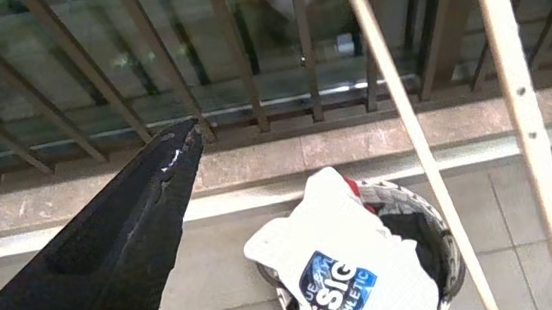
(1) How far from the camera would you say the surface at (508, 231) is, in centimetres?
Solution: 129.8 cm
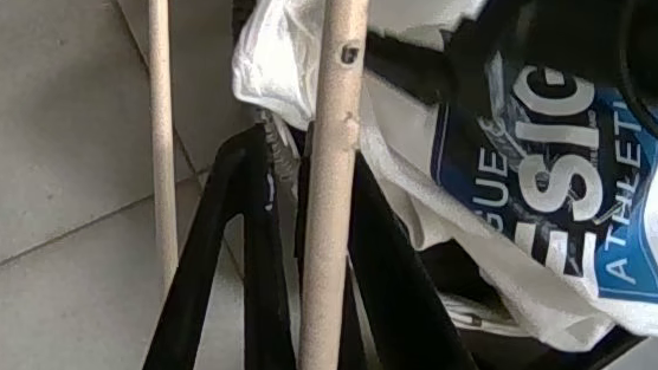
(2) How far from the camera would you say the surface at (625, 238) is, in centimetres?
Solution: 44.3 cm
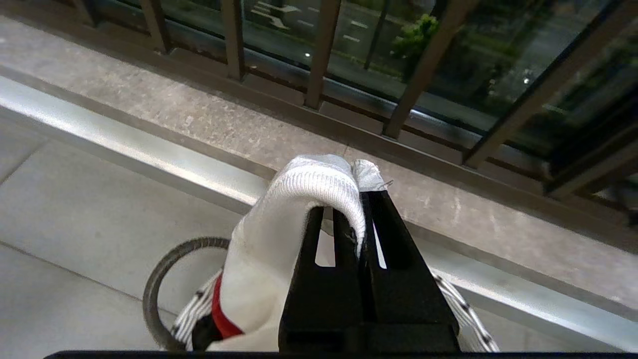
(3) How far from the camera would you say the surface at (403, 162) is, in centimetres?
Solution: 51.6 cm
